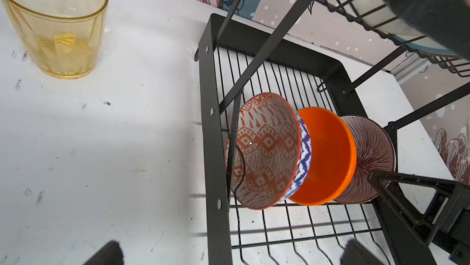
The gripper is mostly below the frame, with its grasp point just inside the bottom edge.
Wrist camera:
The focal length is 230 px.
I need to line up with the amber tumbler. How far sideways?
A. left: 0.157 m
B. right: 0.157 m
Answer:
A. left: 0.157 m
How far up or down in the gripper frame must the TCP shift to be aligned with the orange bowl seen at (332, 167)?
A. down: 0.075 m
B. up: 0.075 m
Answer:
A. down: 0.075 m
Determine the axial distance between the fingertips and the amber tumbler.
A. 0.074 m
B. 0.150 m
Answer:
B. 0.150 m
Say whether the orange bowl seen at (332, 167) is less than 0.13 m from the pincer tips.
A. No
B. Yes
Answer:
A. No
